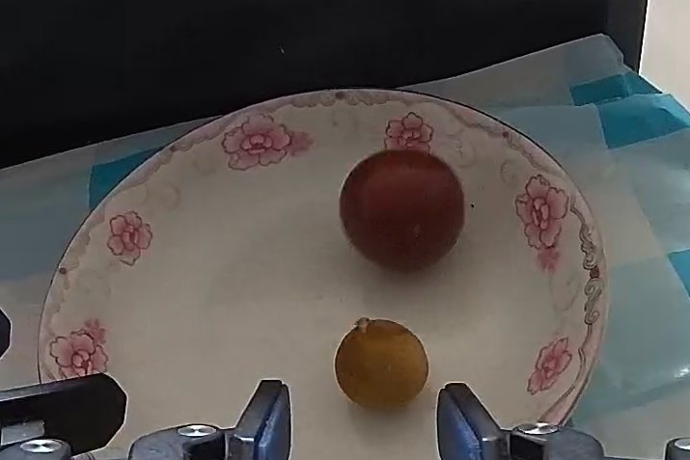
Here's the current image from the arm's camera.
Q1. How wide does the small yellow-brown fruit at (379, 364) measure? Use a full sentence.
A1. Width-wise, the small yellow-brown fruit at (379, 364) comes in at 28mm.

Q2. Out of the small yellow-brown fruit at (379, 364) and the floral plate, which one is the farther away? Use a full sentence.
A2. In terms of distance to the camera, between the small yellow-brown fruit at (379, 364) and the floral plate the larger belongs to the floral plate.

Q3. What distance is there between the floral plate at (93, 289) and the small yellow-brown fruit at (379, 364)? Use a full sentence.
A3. The estimated distance from the small yellow-brown fruit at (379, 364) to the floral plate is 109mm.

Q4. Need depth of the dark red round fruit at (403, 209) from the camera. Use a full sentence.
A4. The distance from the camera to the dark red round fruit at (403, 209) comes out to 226mm.

